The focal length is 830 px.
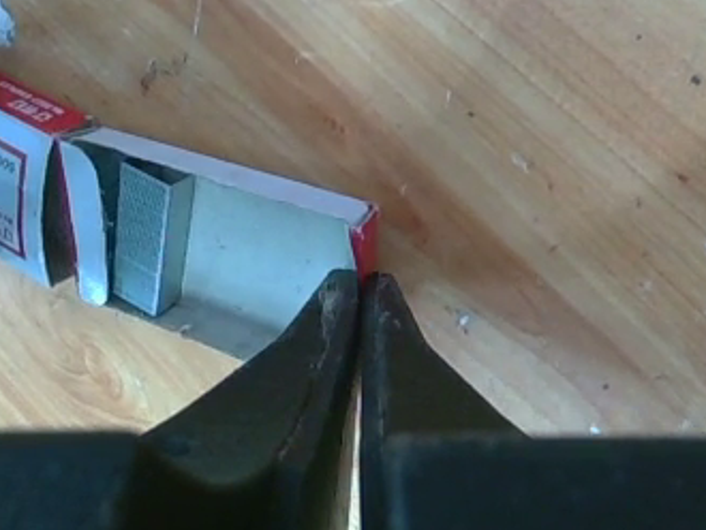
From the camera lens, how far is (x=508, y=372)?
0.152 m

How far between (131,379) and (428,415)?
5.49 inches

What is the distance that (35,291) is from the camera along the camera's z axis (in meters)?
0.216

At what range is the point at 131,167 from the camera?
163 millimetres

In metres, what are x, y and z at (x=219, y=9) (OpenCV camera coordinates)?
(-0.025, -0.047, 0.151)

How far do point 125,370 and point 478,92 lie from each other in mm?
120

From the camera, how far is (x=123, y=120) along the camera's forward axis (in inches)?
6.91

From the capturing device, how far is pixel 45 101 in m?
0.180

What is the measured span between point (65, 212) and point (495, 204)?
9.2cm

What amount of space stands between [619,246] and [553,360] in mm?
26

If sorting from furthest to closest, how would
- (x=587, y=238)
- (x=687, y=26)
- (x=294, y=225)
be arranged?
(x=294, y=225)
(x=587, y=238)
(x=687, y=26)

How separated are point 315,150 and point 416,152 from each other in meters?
0.021

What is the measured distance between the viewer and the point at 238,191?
0.157m

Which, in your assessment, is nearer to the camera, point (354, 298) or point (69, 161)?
point (354, 298)

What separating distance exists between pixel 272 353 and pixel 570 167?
57mm

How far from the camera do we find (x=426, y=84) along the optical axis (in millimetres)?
136

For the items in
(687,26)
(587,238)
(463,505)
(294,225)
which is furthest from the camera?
(294,225)

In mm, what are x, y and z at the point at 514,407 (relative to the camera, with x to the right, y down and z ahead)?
(30, 26, 154)

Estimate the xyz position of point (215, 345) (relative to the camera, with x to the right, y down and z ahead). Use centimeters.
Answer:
(-2.8, 1.6, 17.5)

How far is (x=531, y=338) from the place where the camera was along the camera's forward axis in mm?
146

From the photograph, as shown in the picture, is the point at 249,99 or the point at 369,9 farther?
the point at 249,99

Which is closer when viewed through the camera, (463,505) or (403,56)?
(463,505)

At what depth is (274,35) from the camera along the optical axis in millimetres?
147
